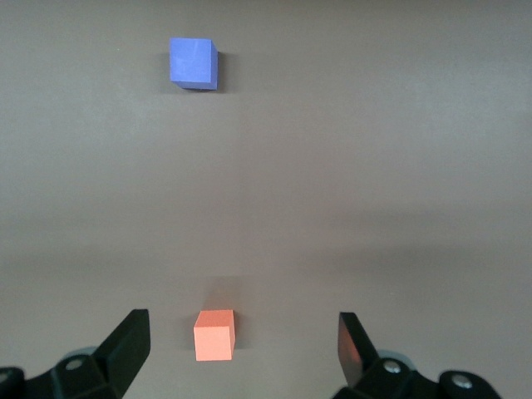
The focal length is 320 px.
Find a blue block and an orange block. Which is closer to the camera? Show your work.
Blue block: at (193, 56), depth: about 46.1 cm
Orange block: at (214, 324), depth: about 54.8 cm
Depths: 46.1 < 54.8
Closer: blue block
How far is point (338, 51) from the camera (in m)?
0.51
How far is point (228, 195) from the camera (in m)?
0.56
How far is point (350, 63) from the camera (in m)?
0.52
